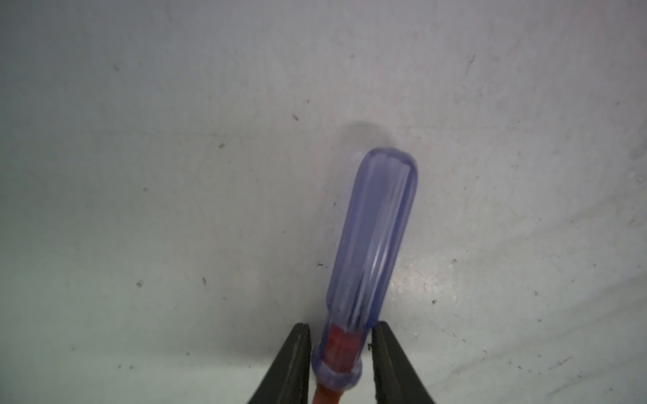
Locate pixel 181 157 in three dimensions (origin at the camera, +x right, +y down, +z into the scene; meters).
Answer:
(-0.052, -0.015, 0.078)

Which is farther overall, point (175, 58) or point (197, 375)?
point (197, 375)

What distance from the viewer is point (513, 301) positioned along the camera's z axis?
9.9 centimetres

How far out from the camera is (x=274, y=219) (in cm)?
8.4

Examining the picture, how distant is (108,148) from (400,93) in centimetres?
10.0

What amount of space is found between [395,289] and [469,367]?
5.4 cm

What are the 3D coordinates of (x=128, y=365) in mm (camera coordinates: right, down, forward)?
(-83, 63, 93)

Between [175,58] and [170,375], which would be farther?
[170,375]

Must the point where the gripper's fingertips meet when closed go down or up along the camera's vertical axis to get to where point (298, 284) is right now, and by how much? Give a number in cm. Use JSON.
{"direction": "up", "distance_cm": 2.0}

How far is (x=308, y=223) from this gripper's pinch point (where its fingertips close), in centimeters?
4.5

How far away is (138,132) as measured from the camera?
76 mm

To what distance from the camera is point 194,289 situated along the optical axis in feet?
0.288

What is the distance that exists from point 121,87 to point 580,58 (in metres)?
0.156

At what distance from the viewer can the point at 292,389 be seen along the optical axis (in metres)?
0.071

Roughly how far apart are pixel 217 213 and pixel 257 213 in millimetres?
14

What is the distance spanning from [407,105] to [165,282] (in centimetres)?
10.9

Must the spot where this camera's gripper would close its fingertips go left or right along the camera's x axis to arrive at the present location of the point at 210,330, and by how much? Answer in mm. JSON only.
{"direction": "left", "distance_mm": 49}

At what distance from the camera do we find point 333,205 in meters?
0.085

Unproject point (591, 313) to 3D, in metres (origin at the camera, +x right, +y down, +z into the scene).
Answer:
(0.118, 0.048, 0.103)

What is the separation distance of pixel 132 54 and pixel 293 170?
6.0 cm

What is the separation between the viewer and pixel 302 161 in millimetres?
81

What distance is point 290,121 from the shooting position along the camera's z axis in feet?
0.256

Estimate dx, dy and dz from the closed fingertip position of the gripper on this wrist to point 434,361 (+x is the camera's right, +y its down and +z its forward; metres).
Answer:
(0.046, 0.017, 0.007)

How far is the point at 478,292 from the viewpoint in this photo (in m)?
0.096
